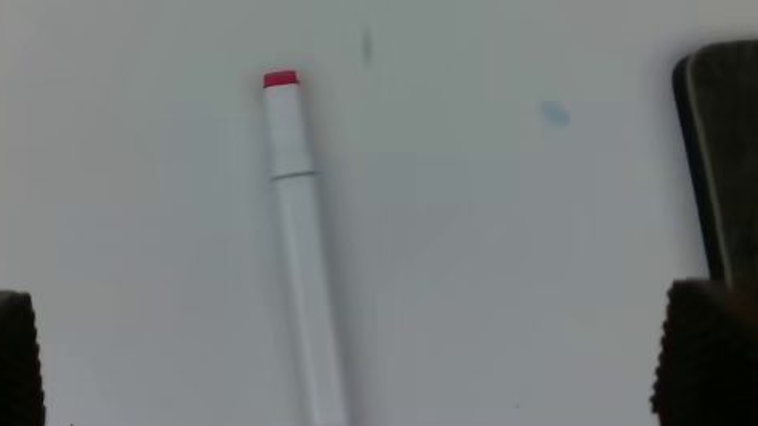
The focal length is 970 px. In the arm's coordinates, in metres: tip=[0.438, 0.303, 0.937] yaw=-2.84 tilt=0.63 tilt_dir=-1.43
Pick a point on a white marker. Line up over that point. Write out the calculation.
White marker: pixel (294, 180)
Spot straight below the gripper: (267, 304)
Gap right in the image: about 0.008 m
Gap up in the image: about 0.037 m
Image right, in the arm's axes = (cos(yaw), sin(yaw)) = (cos(-2.84), sin(-2.84)) = (-0.955, -0.297)
Image up, in the arm's axes = (-sin(yaw), cos(yaw)) = (0.297, -0.955)
Move = gap right * image right + gap up * image up = 0.008 * (-0.955, -0.297) + 0.037 * (0.297, -0.955) = (0.003, -0.038) m
Target = tip + move = (0.438, 0.303) + (0.003, -0.038) = (0.441, 0.265) m
Length of the move = sqrt(0.003^2 + (-0.038)^2) = 0.038 m
Lined up to begin with (within 0.02 m)? 0.038 >= 0.02, so no
